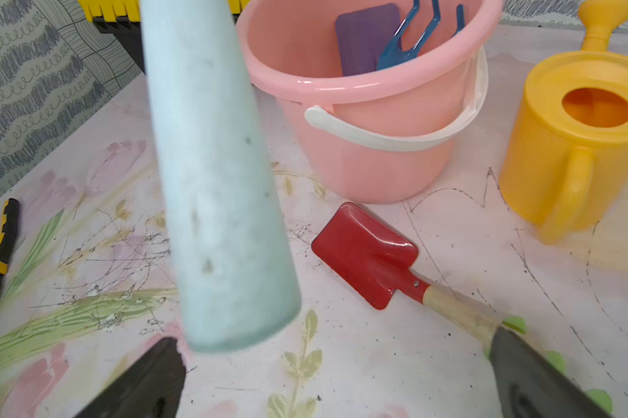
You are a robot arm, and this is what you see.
Please say distance from gripper finger tip until the red spade at pixel (365, 254). Answer: 23.8cm
